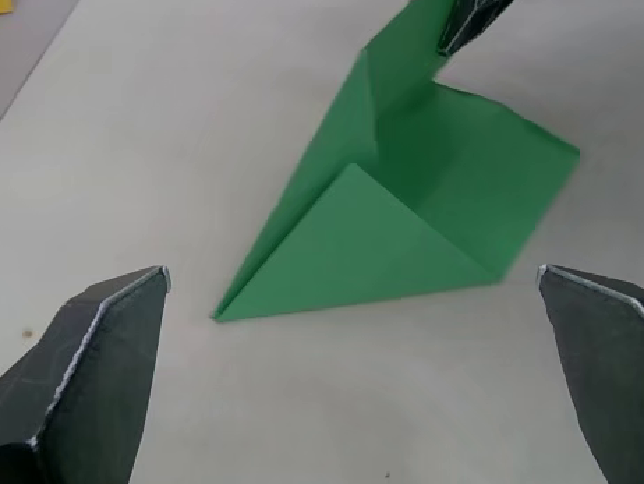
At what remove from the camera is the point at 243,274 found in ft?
0.63

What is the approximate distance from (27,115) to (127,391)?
0.762ft

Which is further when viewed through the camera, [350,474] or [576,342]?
[350,474]

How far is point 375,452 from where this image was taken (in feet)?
0.55

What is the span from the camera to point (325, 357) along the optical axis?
0.18 metres

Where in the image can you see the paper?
(403, 216)

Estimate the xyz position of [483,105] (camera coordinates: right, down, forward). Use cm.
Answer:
(7.2, -6.1, 24.7)

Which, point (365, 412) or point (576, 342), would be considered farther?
point (365, 412)

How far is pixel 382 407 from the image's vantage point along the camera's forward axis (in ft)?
0.57

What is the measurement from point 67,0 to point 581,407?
1.128 feet

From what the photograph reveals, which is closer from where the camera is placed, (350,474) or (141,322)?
(141,322)

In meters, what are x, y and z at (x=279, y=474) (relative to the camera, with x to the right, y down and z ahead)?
(-0.013, 0.070, 0.163)

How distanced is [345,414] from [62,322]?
120 millimetres

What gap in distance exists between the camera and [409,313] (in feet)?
0.63

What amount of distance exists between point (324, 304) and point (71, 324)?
0.13 m

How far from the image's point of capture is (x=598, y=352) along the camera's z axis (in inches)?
3.33

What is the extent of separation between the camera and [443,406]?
174mm

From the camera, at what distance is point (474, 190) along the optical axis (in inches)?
8.74
